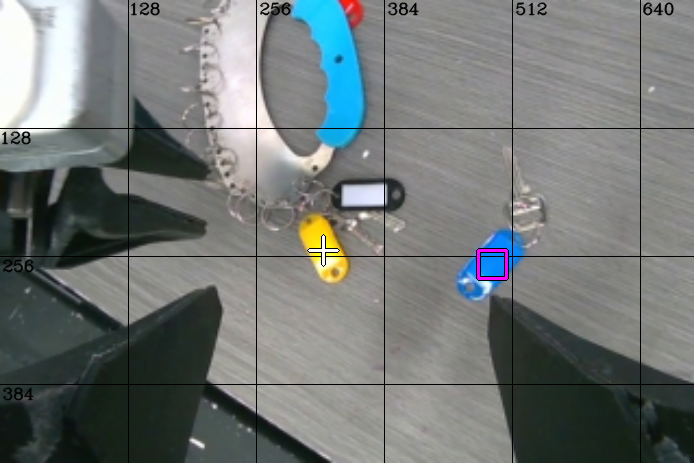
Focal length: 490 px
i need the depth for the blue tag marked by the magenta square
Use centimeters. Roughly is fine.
29

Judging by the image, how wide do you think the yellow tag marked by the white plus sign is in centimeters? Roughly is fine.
2

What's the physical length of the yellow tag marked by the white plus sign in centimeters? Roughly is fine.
5

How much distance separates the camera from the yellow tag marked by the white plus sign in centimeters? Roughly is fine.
32

